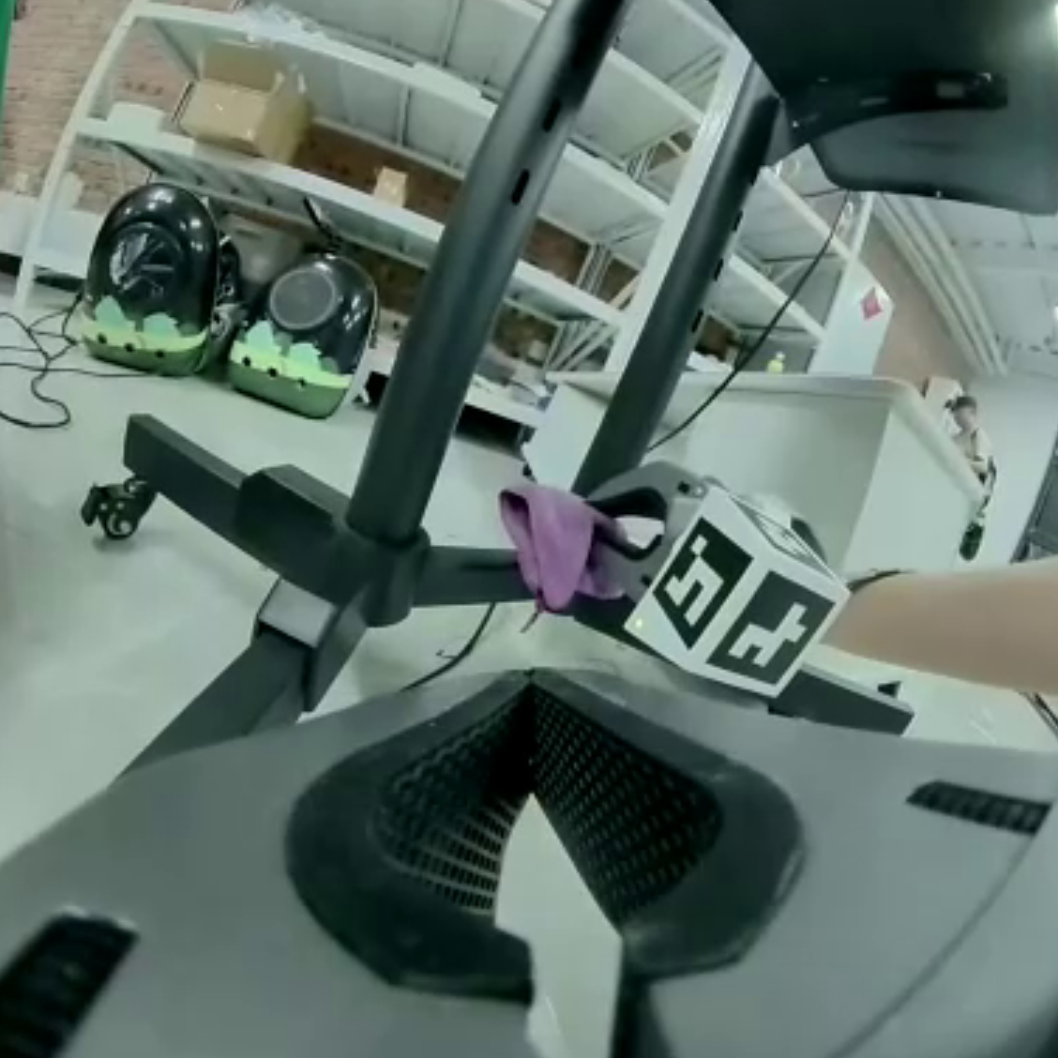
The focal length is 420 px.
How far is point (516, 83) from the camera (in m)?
0.204
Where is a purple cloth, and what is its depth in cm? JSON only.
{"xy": [558, 530], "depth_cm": 30.7}
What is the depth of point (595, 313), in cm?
134.4
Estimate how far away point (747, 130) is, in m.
0.302
